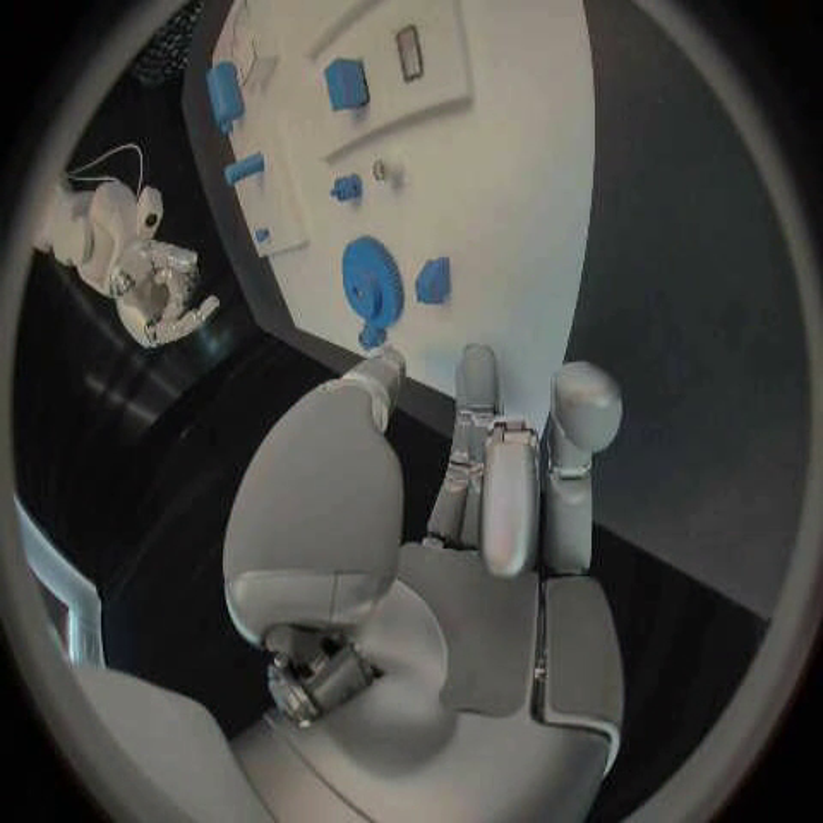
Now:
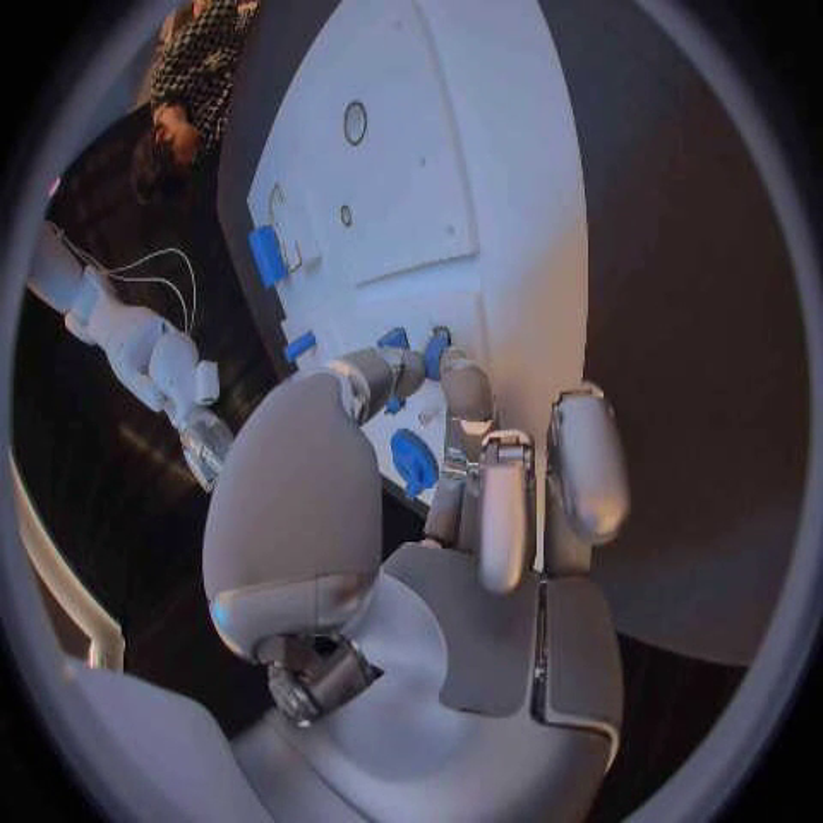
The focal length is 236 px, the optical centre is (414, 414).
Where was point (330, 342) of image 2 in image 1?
[283, 157]
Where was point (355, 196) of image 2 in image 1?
out of view
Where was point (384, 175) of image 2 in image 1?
out of view
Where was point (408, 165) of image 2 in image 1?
out of view
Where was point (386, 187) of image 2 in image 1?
out of view
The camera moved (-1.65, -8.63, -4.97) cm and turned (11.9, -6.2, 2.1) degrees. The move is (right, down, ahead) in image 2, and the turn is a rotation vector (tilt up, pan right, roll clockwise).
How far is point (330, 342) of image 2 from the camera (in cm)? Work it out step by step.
In image 1: (283, 157)
Lens distortion: too large to triangulate
Depth by eye: about 24.1 cm
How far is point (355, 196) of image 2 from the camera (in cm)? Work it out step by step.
In image 1: out of view, so can't triangulate
Depth by eye: about 12.1 cm
